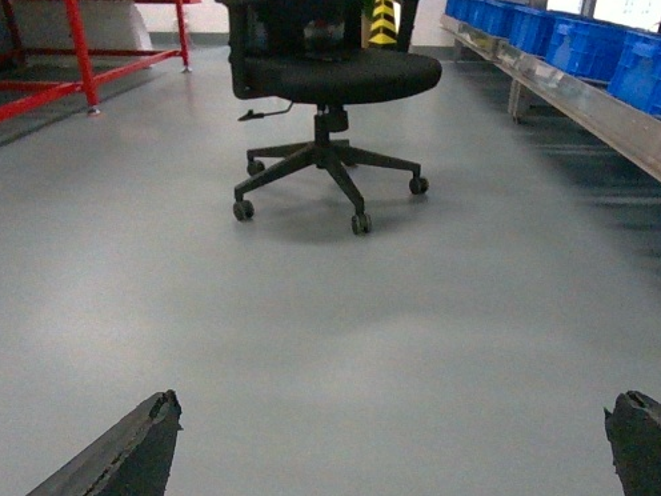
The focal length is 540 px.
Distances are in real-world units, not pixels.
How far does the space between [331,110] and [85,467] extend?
5.133ft

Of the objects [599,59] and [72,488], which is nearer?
[72,488]

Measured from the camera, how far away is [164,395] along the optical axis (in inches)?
3.85

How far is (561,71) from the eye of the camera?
5.460 feet

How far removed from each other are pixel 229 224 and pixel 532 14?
1.376 m

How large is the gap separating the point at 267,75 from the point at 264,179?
0.330 m

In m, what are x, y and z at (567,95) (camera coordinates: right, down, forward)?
(0.703, -0.452, 1.595)

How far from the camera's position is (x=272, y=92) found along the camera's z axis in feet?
4.553

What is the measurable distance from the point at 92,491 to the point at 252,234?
1.453 meters

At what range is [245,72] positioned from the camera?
145.8cm

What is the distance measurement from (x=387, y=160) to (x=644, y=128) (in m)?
0.769

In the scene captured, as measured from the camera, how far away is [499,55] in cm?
236.9

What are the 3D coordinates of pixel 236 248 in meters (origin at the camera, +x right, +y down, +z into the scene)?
(-0.248, 0.004, 1.428)

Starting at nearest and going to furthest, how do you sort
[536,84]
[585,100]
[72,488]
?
1. [72,488]
2. [585,100]
3. [536,84]

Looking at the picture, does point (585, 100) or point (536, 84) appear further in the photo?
point (536, 84)

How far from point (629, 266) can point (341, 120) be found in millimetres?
883

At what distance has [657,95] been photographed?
1.240 m

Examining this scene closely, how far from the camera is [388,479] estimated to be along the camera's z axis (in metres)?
0.765

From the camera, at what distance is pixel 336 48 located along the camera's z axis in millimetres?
1752

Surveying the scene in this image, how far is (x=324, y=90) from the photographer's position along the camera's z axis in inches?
52.85

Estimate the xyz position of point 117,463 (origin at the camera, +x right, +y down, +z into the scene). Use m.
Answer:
(-0.032, 0.033, 0.079)

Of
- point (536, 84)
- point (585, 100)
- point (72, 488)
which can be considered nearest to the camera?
point (72, 488)
